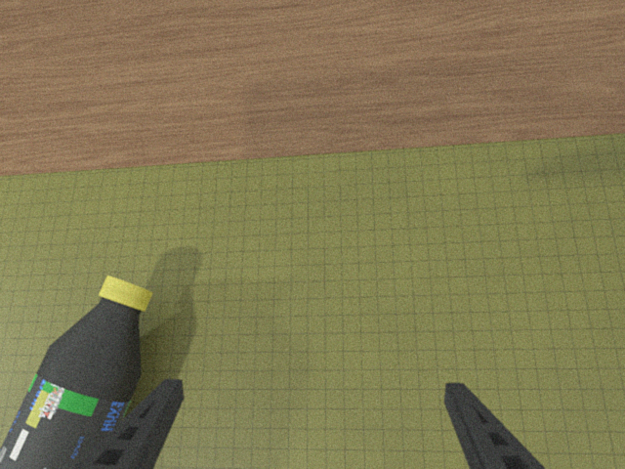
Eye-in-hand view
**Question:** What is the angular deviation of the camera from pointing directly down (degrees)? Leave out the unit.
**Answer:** 20

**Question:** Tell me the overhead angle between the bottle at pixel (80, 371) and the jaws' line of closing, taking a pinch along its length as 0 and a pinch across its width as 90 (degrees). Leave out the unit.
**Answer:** 72

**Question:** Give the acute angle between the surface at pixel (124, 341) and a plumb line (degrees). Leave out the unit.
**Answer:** 25

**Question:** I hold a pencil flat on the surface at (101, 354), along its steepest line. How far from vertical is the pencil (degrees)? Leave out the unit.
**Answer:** 49

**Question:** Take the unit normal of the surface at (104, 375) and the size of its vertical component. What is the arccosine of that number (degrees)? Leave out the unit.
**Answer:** 47

